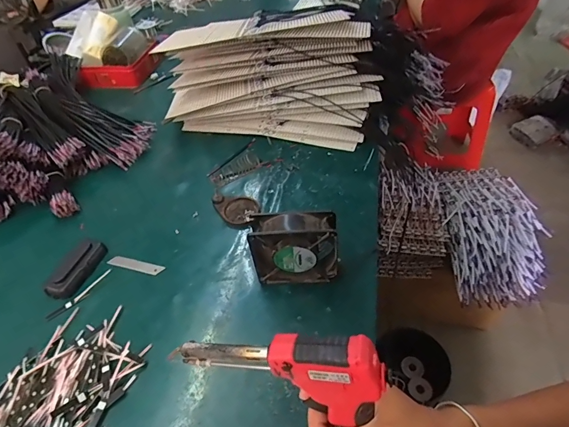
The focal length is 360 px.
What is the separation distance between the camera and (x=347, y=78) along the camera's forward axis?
2.563 ft

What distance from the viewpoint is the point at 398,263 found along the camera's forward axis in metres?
0.999

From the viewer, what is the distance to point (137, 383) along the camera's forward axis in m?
0.477

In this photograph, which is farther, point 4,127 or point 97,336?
point 4,127

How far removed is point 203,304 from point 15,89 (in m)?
0.695

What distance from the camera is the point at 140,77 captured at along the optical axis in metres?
0.997

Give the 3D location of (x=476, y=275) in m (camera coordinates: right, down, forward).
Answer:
(0.485, 0.155, 0.918)

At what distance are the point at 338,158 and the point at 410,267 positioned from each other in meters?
0.437

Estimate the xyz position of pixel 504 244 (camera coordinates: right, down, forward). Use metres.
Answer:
(0.531, 0.074, 0.880)

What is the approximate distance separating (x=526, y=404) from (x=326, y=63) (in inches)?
26.27

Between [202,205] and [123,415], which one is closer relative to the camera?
[123,415]

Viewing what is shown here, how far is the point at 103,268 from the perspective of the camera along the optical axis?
607mm

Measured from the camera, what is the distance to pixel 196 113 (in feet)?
2.671

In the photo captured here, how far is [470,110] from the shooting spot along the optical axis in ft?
5.065

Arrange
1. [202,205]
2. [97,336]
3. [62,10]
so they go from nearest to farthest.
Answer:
1. [97,336]
2. [202,205]
3. [62,10]

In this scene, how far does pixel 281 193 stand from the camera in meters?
0.698

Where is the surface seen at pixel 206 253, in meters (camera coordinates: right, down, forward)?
(-0.130, 0.066, 0.610)

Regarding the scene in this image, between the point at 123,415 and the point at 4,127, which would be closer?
the point at 123,415

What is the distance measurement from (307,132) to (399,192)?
1.249 ft

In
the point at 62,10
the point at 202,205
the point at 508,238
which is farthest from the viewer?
the point at 62,10

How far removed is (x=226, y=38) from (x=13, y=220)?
55.2 centimetres

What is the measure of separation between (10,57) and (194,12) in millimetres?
661

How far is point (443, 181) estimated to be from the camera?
1.061 metres
